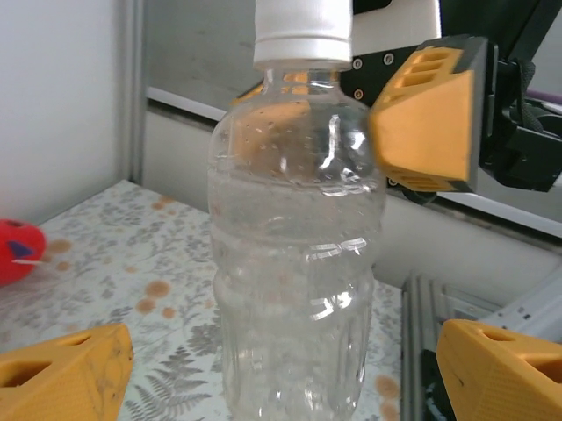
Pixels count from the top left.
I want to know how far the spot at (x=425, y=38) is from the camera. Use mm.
around 169 millimeters
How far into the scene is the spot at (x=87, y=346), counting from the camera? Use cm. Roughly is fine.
around 8 centimeters
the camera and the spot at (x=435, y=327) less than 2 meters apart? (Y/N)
Y
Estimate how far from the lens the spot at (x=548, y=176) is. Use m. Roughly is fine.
around 0.24 meters
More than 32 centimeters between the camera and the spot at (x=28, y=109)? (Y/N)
Y
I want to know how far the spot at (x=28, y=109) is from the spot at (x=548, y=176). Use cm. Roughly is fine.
around 75 centimeters
